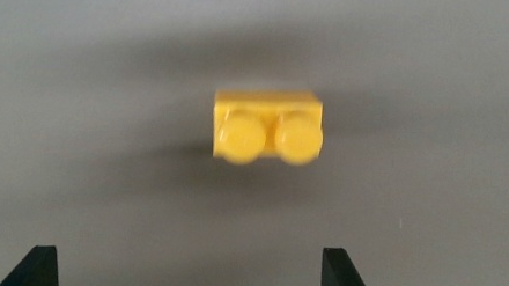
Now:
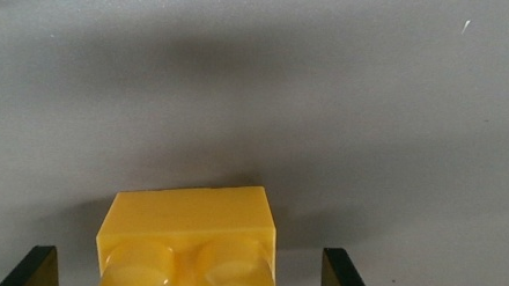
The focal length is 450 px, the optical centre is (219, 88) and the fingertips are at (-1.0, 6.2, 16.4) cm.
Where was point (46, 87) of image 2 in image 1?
[178, 17]
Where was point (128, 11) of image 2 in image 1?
out of view
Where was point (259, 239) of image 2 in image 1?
[312, 110]
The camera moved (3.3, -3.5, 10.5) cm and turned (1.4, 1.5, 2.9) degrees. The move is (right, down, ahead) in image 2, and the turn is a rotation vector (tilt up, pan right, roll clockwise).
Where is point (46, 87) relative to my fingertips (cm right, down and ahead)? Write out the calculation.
Match in image 1: (178, 17)
Lens distortion: small
Corrected for the turn = (178, 17) rotated by (-1.4, -1.5, -2.9) degrees = (163, 30)
Disparity in x = 163 − 46 = 117 px
Pixels from centre = 163 − 219 = -56 px
Depth = (focal length × move right − pixels from centre × move ahead) ÷ disparity = (450 × 3.3 − (-56) × 10.5) ÷ 117 = (1485 − (-588)) ÷ 117 = 2073 ÷ 117 = 17.7 cm
Right of the camera = (x − centre x) × depth ÷ focal length = (46 − 219) × 17.7 ÷ 450 = -6.8 cm
Down from the camera = (y − centre y) × depth ÷ focal length = (87 − 88) × 17.7 ÷ 450 = 0.0 cm
From the fingertips = (right, down, depth) − fingertips = (-6.8, 0.0, 17.7) − (-1.0, 6.2, 16.4) = (-5.8, -6.2, 1.3) cm
Between the fingers? no
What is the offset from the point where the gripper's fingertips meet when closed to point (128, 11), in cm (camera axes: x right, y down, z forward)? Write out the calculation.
Match in image 1: out of view, so can't triangulate
Depth ≈ 17.7 cm
Right of the camera = (x − centre x) × depth ÷ focal length = (128 − 219) × 17.7 ÷ 450 = -3.6 cm
Down from the camera = (y − centre y) × depth ÷ focal length = (11 − 88) × 17.7 ÷ 450 = -3.0 cm
From the fingertips = (right, down, depth) − fingertips = (-3.6, -3.0, 17.7) − (-1.0, 6.2, 16.4) = (-2.6, -9.2, 1.3) cm
Between the fingers? no
